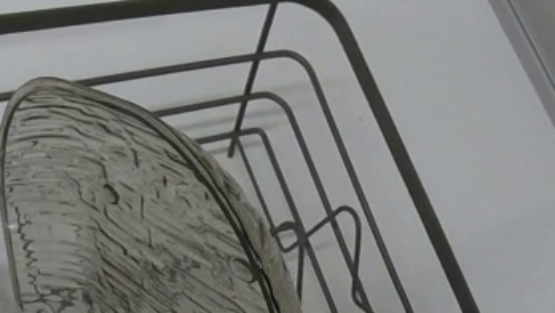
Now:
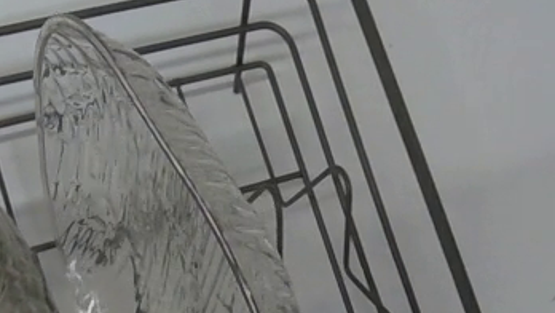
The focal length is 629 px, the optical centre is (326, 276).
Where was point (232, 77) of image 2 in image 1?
[227, 142]
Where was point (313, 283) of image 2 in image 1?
out of view
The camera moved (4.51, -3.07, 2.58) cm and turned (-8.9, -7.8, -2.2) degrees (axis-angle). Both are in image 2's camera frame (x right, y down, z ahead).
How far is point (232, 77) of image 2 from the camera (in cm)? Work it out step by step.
In image 1: (227, 142)
Lens distortion: small
Corrected for the turn = (227, 142) rotated by (8.9, 7.8, 2.2) degrees = (318, 35)
Shift in x = 318 - 232 = 86 px
Pixels from centre = 318 - 326 = -8 px
Depth = (focal length * move right - pixels from centre * move ahead) / shift = (629 * 4.51 - (-8) * 2.58) / 86 = (2836.79 - (-20.64)) / 86 = 2857.43 / 86 = 33.2 cm
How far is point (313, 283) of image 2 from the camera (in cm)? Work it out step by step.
In image 1: out of view, so can't triangulate
Estimated depth ~ 32.7 cm
